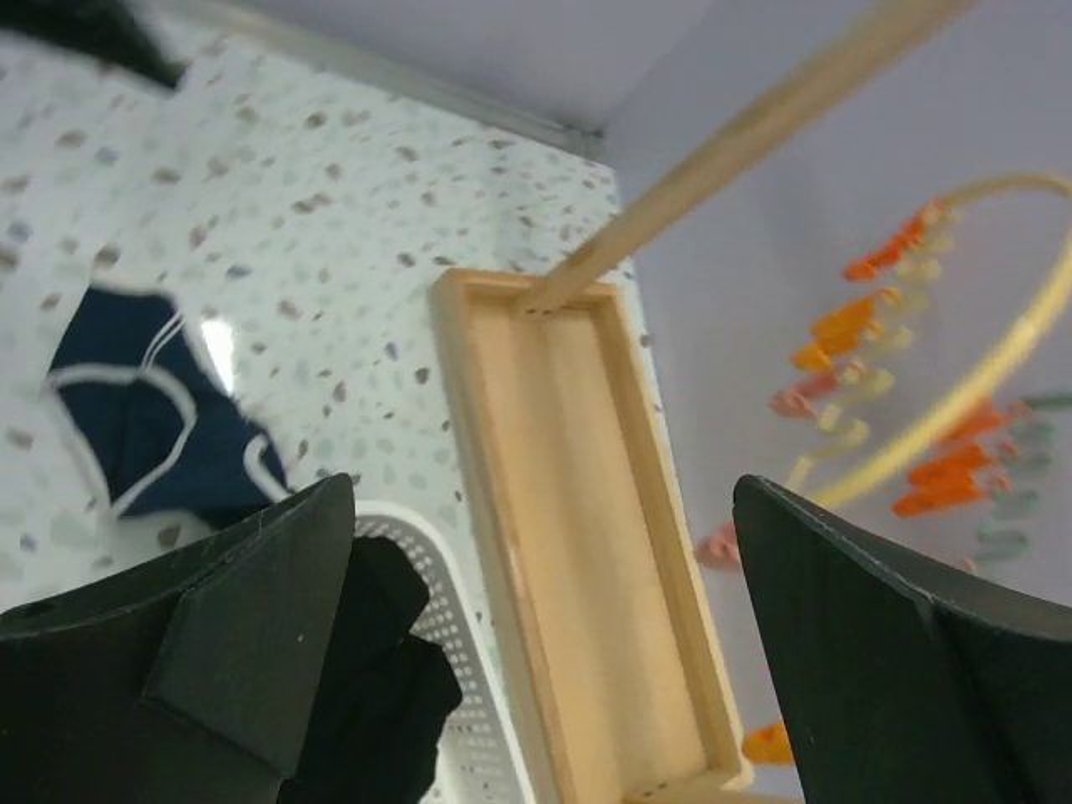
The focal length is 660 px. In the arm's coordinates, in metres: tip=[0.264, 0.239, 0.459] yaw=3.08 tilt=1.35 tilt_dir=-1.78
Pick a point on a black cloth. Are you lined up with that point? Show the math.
Black cloth: pixel (389, 694)
Where the gripper would land, going straight down: (221, 646)
Error right in the image ≈ 0.103 m
Error up in the image ≈ -0.033 m
Image right, in the arm's axes = (cos(yaw), sin(yaw)) = (cos(3.08), sin(3.08)) = (-0.998, 0.062)
Image up, in the arm's axes = (-sin(yaw), cos(yaw)) = (-0.062, -0.998)
Move = error right * image right + error up * image up = 0.103 * (-0.998, 0.062) + (-0.033) * (-0.062, -0.998) = (-0.101, 0.039) m
Goal = tip + move = (0.264, 0.239) + (-0.101, 0.039) = (0.163, 0.278) m
Distance to move = sqrt((-0.101)^2 + 0.039^2) = 0.108 m
Lined up (within 0.02 m)? 0.108 >= 0.02, so no
